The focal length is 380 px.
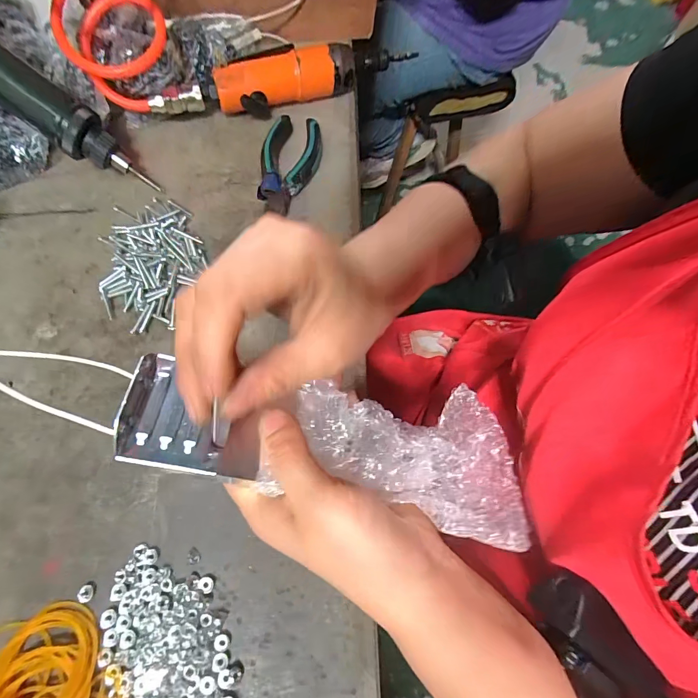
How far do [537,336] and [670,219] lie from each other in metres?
0.087

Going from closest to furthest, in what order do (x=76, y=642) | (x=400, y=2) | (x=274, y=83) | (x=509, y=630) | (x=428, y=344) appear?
(x=509, y=630) → (x=76, y=642) → (x=274, y=83) → (x=428, y=344) → (x=400, y=2)

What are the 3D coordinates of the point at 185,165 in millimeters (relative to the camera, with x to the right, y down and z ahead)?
(-163, -178, 374)

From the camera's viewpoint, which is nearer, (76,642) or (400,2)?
(76,642)

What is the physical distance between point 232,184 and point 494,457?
0.326m

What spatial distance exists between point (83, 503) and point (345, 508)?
0.196 metres

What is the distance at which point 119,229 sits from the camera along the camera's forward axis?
32.3 centimetres

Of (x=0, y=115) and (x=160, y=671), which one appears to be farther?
(x=0, y=115)

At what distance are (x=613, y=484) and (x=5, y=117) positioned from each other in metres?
0.524

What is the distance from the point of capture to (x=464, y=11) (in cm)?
76.7

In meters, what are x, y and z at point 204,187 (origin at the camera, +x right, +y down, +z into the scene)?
(-0.139, -0.151, 0.361)

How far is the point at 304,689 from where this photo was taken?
0.200 m

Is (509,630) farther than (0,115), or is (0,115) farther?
(0,115)

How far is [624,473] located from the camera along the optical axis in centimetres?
19.0

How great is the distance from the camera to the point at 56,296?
0.973 ft

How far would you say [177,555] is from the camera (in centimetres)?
22.4

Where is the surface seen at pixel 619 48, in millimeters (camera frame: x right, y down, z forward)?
(1166, -1302, 1885)

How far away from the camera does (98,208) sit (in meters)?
0.340

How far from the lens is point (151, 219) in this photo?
33.5 cm

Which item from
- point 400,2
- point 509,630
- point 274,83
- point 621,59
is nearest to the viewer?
point 509,630

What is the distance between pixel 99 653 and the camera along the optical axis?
0.644 feet

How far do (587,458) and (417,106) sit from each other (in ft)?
2.972

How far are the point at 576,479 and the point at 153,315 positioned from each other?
12.12 inches
